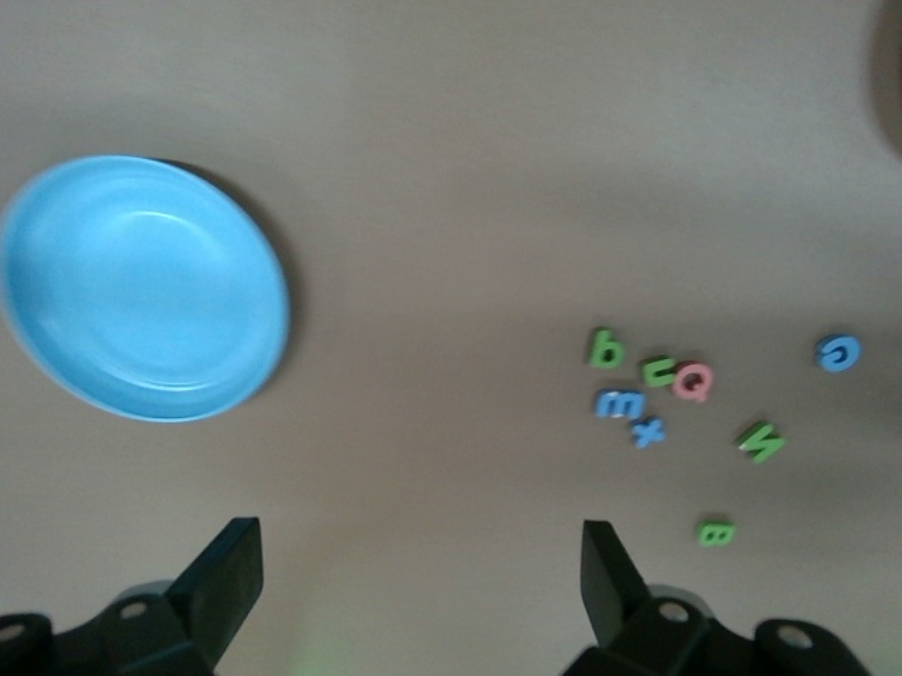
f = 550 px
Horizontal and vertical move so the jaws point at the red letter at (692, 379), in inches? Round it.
8 right; 0 up
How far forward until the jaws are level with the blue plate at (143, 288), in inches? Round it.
10
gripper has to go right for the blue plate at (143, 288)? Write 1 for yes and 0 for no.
0
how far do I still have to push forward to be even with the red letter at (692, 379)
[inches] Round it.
12
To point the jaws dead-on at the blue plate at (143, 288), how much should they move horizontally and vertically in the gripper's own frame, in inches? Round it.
9 left; 3 up
